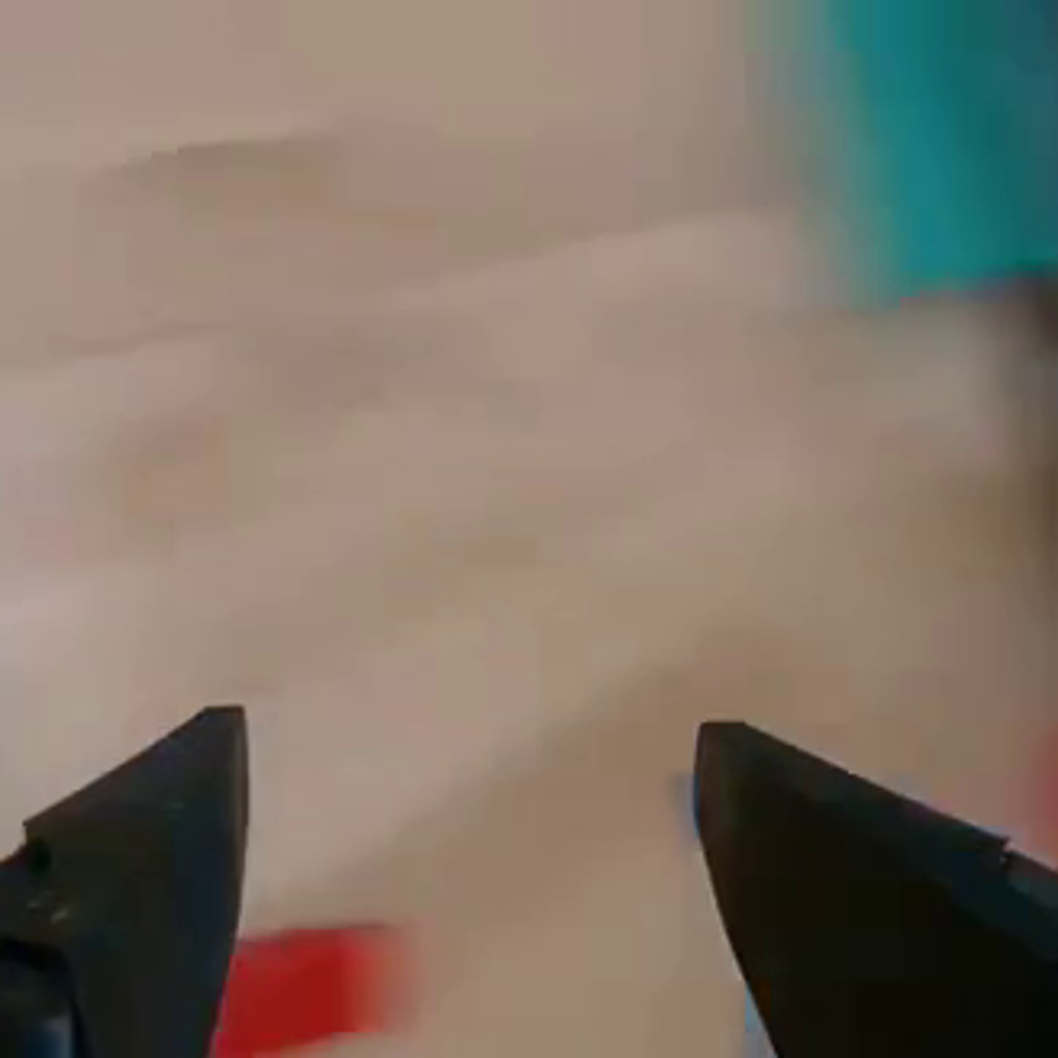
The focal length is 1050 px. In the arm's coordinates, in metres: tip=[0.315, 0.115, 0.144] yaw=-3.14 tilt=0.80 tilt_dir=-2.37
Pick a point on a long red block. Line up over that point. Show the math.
Long red block: pixel (314, 982)
Spot straight below the gripper: (23, 777)
Error right in the picture ≈ 0.067 m
Error up in the picture ≈ -0.048 m
Picture right, in the arm's axes = (cos(yaw), sin(yaw)) = (cos(-3.14), sin(-3.14)) = (-1.000, -0.002)
Picture up, in the arm's axes = (-sin(yaw), cos(yaw)) = (0.002, -1.000)
Move = error right × picture right + error up × picture up = 0.067 × (-1.000, -0.002) + (-0.048) × (0.002, -1.000) = (-0.067, 0.048) m
New position = tip + move = (0.315, 0.115) + (-0.067, 0.048) = (0.248, 0.163) m
Distance to move = √((-0.067)² + 0.048²) = 0.082 m
Already lined up (within 0.02 m)? 0.082 ≥ 0.02, so no
